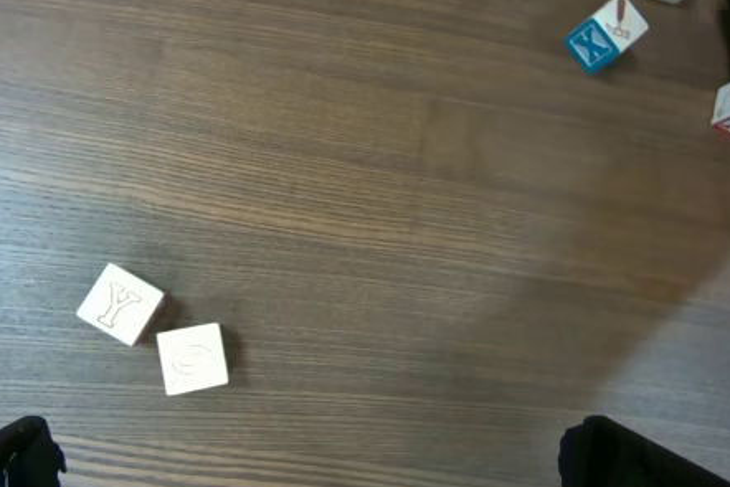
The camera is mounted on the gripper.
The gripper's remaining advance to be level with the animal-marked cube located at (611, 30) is 29 centimeters.
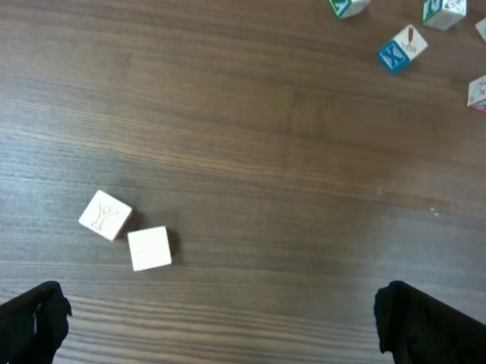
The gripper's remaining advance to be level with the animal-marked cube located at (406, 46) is 29 centimeters.
